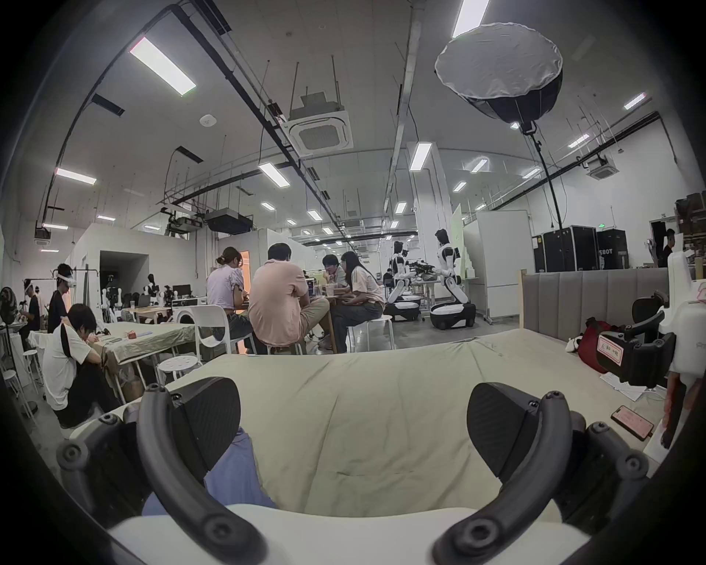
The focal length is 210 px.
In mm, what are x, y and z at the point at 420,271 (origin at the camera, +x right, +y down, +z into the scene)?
(1133, -202, 3457)

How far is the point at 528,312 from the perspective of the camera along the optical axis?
982 mm

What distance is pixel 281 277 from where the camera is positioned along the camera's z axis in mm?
1499

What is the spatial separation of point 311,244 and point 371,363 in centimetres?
807.5

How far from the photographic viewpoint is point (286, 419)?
53.4 cm

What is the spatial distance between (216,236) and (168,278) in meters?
2.426

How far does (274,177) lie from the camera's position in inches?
160.51

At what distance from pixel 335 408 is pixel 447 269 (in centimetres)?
278.6

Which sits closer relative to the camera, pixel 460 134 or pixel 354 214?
pixel 460 134

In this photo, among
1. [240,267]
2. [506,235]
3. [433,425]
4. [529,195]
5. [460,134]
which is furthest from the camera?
[529,195]

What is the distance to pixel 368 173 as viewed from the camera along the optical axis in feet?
22.154

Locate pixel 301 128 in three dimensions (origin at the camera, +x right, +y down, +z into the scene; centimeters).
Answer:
(-78.7, -233.1, 253.2)

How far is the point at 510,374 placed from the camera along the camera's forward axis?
1.955ft

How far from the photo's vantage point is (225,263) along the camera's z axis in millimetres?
1706

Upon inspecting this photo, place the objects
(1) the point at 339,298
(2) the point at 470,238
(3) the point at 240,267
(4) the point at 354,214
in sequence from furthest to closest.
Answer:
(4) the point at 354,214, (2) the point at 470,238, (1) the point at 339,298, (3) the point at 240,267

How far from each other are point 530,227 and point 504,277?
0.996m

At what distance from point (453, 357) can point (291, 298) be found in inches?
46.86

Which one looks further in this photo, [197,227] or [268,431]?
[197,227]

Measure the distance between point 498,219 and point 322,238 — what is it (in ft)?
23.213

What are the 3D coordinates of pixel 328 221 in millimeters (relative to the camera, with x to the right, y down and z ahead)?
(-1047, -2582, 8458)

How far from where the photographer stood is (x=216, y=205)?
20.573ft

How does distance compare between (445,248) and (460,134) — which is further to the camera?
(460,134)

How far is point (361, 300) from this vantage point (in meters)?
2.158
